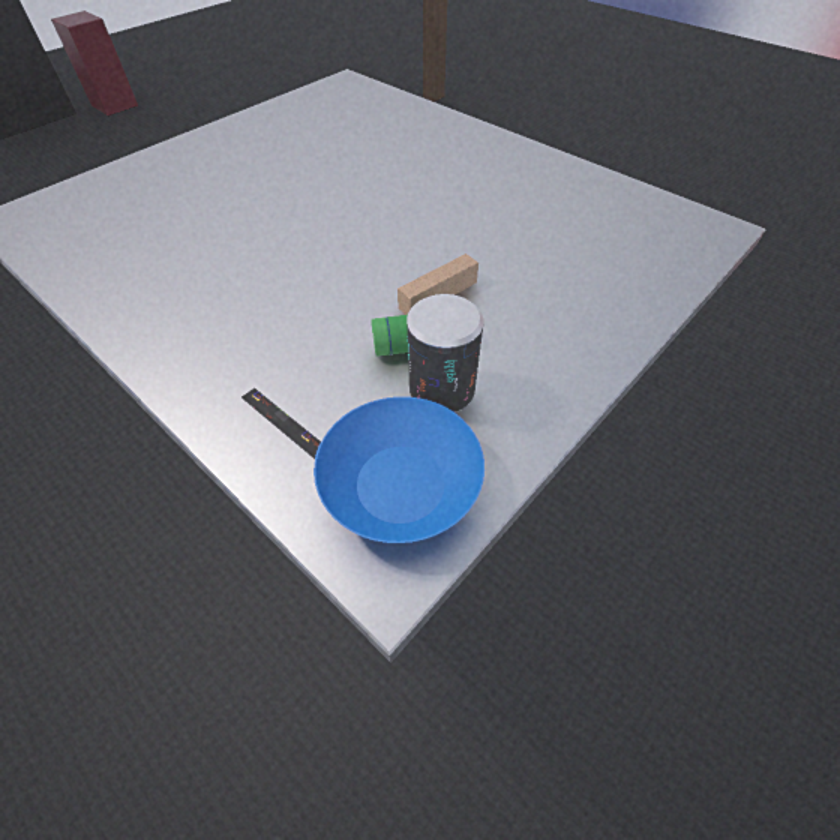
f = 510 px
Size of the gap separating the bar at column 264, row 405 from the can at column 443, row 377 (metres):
0.11
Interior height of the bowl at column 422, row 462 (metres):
0.04
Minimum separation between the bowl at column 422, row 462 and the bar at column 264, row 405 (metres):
0.03
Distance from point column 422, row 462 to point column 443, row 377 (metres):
0.09
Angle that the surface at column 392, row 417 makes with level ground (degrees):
48
